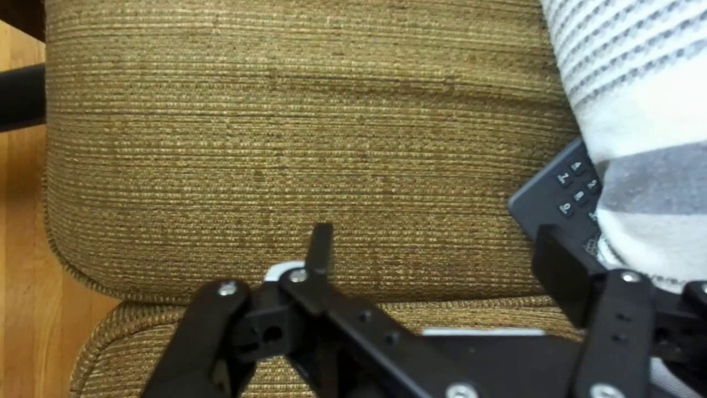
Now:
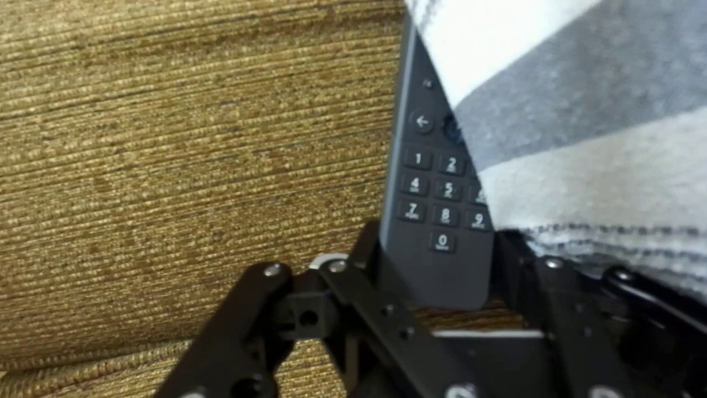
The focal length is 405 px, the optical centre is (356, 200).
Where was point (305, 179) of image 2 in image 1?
[403, 203]
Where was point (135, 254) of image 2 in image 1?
[266, 231]
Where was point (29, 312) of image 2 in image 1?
[173, 258]
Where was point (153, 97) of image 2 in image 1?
[311, 122]
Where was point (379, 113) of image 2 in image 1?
[468, 166]
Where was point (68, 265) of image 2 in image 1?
[215, 229]
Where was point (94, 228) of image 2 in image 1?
[244, 206]
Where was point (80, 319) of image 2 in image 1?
[208, 272]
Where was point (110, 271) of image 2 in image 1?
[244, 240]
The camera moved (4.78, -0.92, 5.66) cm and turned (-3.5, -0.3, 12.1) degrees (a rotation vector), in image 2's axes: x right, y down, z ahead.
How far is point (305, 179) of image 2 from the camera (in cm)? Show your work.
Same point in image 1: (403, 203)
Lens distortion: small
With the camera's turn undone = (403, 203) rotated by (3.5, 0.3, -12.1) degrees = (402, 168)
Disparity in x = 402 - 305 = 97 px
Pixels from centre = 402 - 356 = 46 px
Depth = (focal length * move right - pixels from centre * move ahead) / disparity = (405 * 4.78 - 46 * 5.66) / 97 = (1935.9 - 260.36) / 97 = 1675.54 / 97 = 17.3 cm
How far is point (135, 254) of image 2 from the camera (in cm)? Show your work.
Same point in image 1: (266, 231)
Lens distortion: small
With the camera's turn undone = (266, 231) rotated by (3.5, 0.3, -12.1) degrees = (274, 224)
Disparity in x = 274 - 135 = 139 px
Pixels from centre = 274 - 356 = -82 px
Depth = (focal length * move right - pixels from centre * move ahead) / disparity = (405 * 4.78 - (-82) * 5.66) / 139 = (1935.9 - (-464.12)) / 139 = 2400.02 / 139 = 17.3 cm
